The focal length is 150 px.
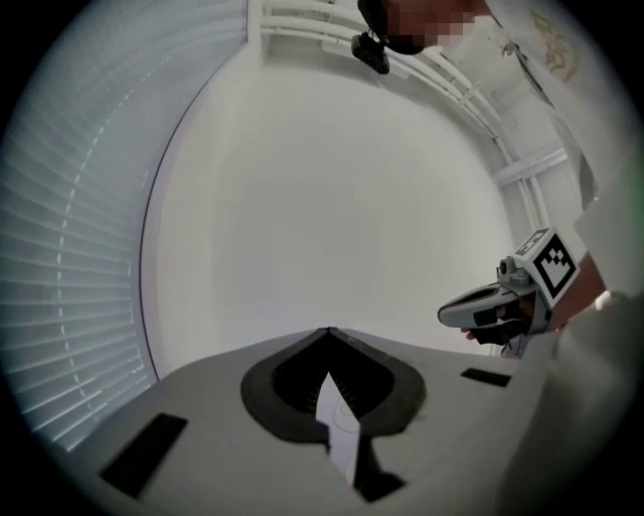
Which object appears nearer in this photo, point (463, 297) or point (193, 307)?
point (463, 297)

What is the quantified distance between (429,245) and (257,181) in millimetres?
827

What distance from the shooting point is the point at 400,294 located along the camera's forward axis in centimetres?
59.6

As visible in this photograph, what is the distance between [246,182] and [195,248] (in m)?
0.31

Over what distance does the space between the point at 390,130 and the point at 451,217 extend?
647mm

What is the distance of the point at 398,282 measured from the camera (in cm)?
60.1

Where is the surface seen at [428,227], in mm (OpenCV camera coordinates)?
(532, -151, 678)

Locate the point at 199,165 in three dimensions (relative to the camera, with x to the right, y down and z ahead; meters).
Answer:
(-0.381, -0.280, 0.347)

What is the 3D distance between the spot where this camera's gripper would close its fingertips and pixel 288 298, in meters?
0.42

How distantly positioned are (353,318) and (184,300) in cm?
53.6

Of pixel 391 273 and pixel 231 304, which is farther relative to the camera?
pixel 391 273

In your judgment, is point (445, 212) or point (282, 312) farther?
point (445, 212)

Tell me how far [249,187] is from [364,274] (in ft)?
1.82

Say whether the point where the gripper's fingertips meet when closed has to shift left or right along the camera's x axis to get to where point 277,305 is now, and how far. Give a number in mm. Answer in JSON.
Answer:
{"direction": "left", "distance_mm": 167}

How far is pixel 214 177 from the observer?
46.9cm

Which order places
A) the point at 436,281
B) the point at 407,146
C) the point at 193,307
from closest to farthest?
the point at 193,307, the point at 436,281, the point at 407,146

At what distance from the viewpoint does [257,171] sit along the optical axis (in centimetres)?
52.9

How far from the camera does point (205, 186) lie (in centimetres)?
40.8

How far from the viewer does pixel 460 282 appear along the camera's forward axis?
0.69m

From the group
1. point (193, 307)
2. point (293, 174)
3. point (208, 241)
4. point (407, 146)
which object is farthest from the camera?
point (407, 146)

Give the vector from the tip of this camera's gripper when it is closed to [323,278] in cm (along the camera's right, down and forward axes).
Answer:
(-0.9, 2.4, 42.7)

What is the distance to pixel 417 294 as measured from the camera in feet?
2.02

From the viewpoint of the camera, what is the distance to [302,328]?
50.0cm

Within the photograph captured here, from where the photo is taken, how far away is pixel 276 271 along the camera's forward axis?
0.51 metres

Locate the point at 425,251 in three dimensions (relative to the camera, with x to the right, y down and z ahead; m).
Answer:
(0.489, -0.026, 0.654)

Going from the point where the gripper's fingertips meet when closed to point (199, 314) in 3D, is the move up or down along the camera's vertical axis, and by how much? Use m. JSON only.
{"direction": "down", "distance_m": 0.114}

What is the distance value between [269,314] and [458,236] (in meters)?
1.07
